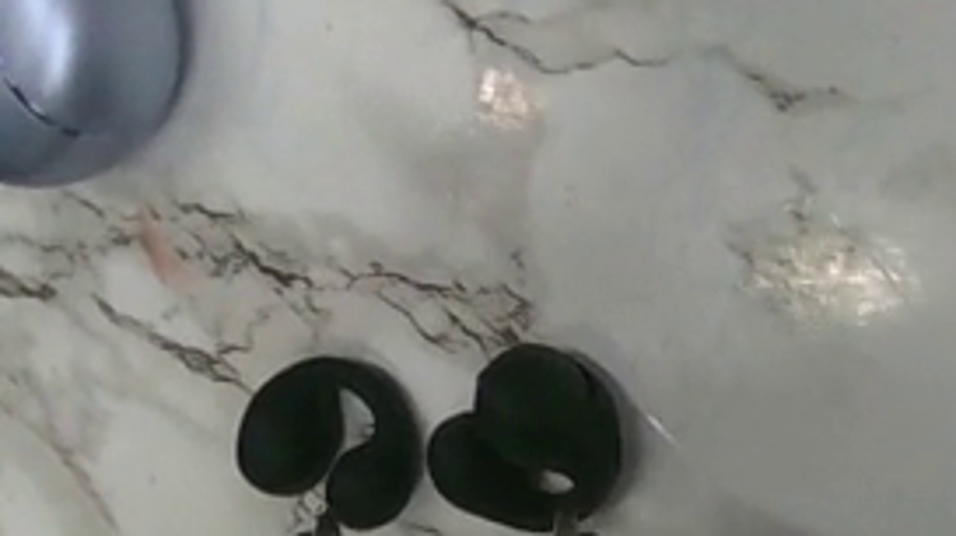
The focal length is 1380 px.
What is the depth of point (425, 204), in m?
0.186
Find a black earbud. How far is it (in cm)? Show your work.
Position in the image: (537, 450)
Edge pixels: (474, 399), (605, 499)
Size in pixels = sqrt((605 - 474)^2 + (499 - 399)^2) = 165 px
Actual size ≈ 2.1 cm
Depth = focal length * actual size / size in pixels = 1380 * 2.1 / 165 = 17.6 cm
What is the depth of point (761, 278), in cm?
16.0
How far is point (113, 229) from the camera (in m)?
0.221
